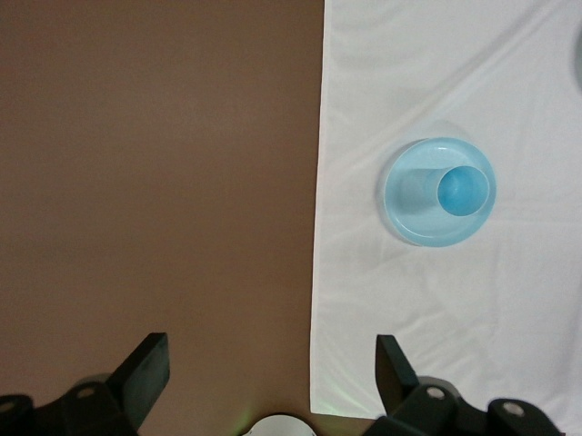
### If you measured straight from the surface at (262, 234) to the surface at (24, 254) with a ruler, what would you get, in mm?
441 mm

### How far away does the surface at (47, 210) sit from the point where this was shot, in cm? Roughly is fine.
62 cm

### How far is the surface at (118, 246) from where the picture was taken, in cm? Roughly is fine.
63 cm

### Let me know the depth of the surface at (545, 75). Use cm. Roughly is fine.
55 cm

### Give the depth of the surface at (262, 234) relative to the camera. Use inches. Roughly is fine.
24 in

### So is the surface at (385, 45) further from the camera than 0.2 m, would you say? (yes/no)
Yes

